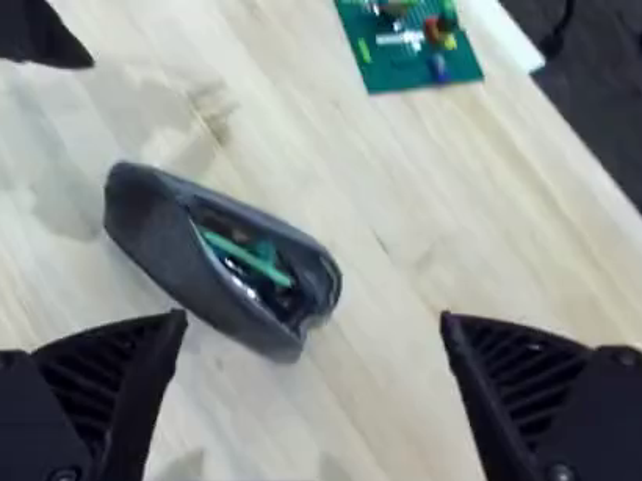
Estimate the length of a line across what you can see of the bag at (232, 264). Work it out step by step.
Actual size ≈ 22.8 cm
Edge pixels: (105, 191), (325, 318)
Size in the image = √((325 − 105)² + (318 − 191)²) = 254 px
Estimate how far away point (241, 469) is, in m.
0.504
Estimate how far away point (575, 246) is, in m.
0.660
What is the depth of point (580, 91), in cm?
202.8
